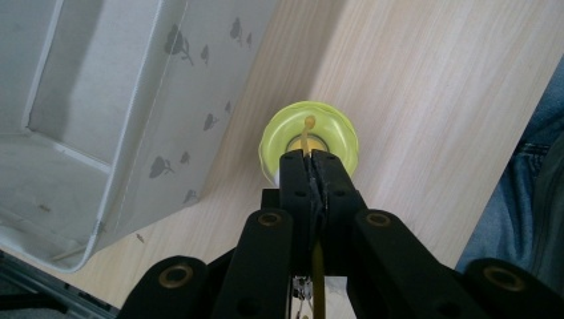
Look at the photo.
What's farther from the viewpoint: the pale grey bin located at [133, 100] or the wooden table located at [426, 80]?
The wooden table.

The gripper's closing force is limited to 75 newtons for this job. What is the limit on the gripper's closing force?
75 newtons

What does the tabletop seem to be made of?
It seems to be made of light wood or a wood-look laminate.

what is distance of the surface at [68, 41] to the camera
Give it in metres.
0.378 meters.

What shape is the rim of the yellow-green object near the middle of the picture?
Its rim is round.

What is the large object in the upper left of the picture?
A pale grey bin

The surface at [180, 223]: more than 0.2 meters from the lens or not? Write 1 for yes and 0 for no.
1

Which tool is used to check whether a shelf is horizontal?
A spirit level

